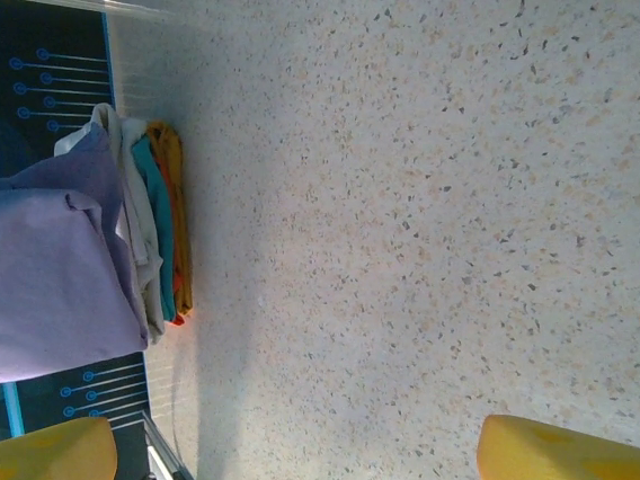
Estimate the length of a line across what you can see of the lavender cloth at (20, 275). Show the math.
Actual span ≈ 16.9 cm
Opposite edges: (3, 179), (39, 374)
Apparent span = sqrt((39 - 3)^2 + (374 - 179)^2) = 198 px
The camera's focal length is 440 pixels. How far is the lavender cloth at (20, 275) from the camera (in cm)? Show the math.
Depth = focal length * actual span / apparent span = 440 * 16.9 / 198 = 37.6 cm
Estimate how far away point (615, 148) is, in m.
0.13
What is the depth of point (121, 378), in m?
0.81
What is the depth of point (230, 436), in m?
0.45
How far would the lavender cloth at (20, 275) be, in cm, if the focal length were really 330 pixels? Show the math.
Depth = focal length * actual span / apparent span = 330 * 16.9 / 198 = 28.2 cm
